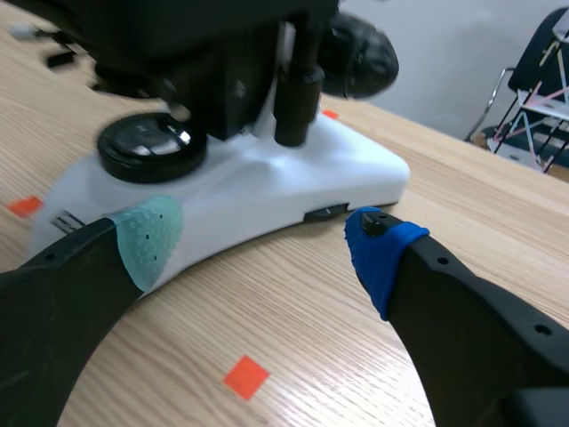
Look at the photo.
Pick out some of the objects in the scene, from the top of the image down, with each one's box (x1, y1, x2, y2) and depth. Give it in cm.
- black chair: [465, 7, 569, 167]; 91.3 cm
- orange square sticker: [7, 197, 44, 218]; 26.4 cm
- orange square sticker: [224, 356, 269, 399]; 20.0 cm

